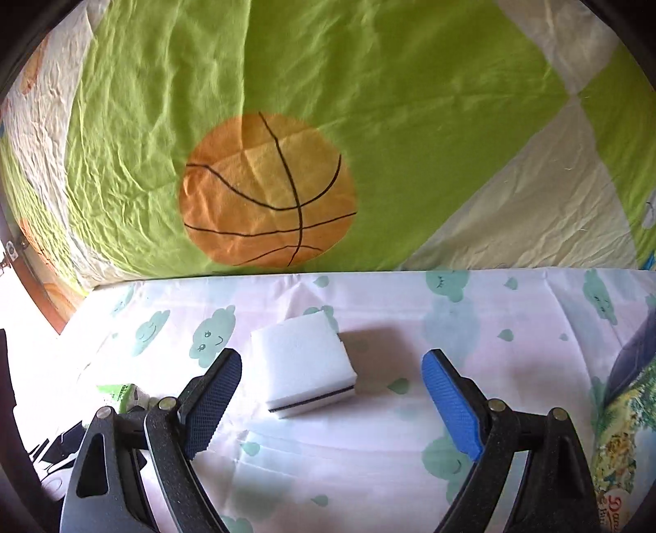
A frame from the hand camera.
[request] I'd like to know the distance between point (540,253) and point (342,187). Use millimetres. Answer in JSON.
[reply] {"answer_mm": 200}
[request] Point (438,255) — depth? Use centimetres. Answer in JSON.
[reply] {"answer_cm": 19.7}
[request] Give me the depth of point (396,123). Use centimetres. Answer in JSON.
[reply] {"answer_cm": 11.4}
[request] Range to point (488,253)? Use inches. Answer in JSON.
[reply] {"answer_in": 7.5}
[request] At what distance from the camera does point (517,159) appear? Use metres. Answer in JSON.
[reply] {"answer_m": 0.122}
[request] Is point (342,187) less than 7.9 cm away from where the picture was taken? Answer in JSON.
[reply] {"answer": false}
